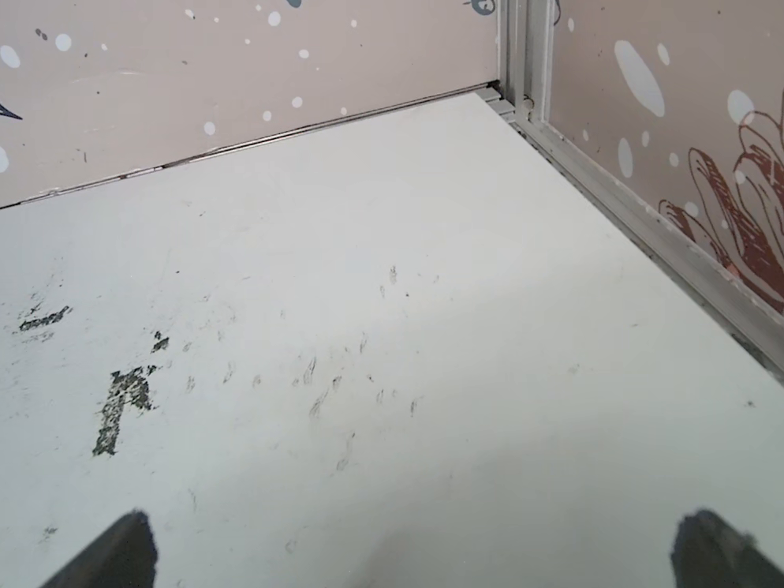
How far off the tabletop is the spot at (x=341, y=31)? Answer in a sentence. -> It's 6 centimeters up.
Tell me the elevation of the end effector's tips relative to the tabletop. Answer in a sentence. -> The drop is 11 centimeters.
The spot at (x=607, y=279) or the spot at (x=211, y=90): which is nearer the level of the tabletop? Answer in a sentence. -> It's the spot at (x=607, y=279).
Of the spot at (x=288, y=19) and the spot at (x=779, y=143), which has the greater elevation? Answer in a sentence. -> It's the spot at (x=288, y=19).
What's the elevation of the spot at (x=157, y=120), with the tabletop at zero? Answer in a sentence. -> It's 2 centimeters up.
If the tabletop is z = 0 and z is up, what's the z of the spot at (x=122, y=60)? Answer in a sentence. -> It's 7 centimeters up.
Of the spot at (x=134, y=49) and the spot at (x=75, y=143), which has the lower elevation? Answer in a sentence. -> It's the spot at (x=75, y=143).
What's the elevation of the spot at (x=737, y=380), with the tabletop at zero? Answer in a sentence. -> Its height is 0 centimeters.
